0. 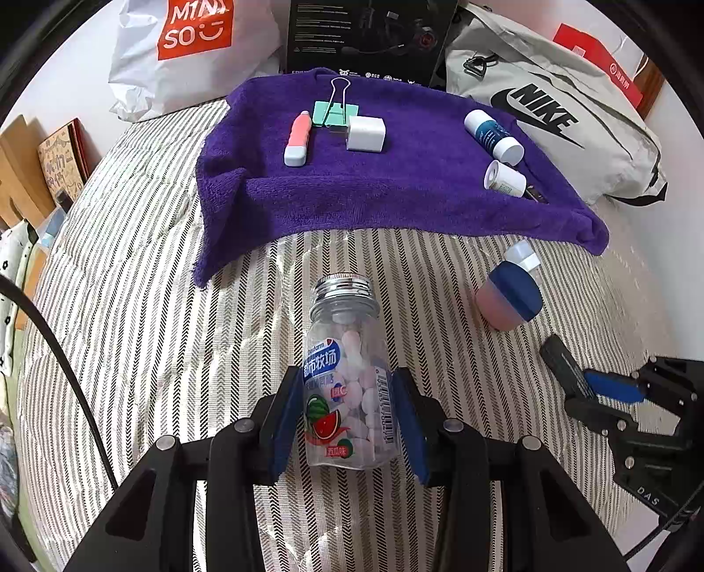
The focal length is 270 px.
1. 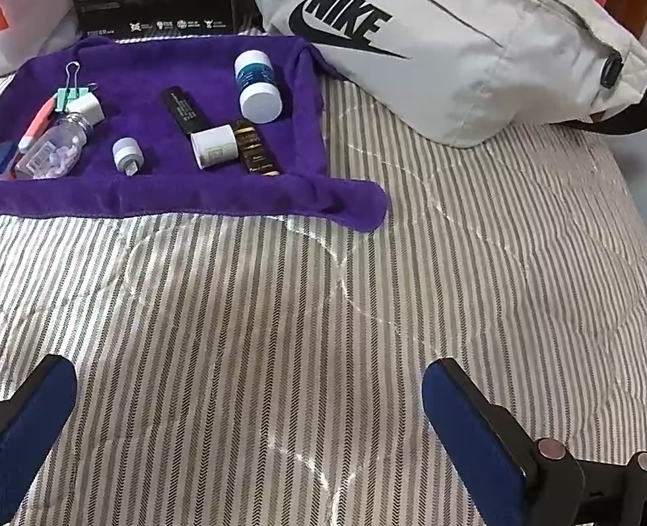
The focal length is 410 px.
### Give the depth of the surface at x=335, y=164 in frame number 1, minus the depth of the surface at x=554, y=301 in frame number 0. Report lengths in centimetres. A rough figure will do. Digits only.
17

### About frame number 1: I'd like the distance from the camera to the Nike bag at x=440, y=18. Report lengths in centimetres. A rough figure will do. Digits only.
28

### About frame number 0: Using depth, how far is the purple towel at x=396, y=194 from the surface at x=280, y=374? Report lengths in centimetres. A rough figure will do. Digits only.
12

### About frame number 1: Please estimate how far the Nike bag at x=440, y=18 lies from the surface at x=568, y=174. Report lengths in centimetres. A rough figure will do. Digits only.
21

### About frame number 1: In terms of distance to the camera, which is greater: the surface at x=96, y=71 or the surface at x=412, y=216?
surface at x=96, y=71

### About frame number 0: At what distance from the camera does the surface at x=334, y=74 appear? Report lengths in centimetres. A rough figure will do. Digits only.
23

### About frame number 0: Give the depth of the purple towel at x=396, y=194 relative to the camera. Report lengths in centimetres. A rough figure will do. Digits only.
14

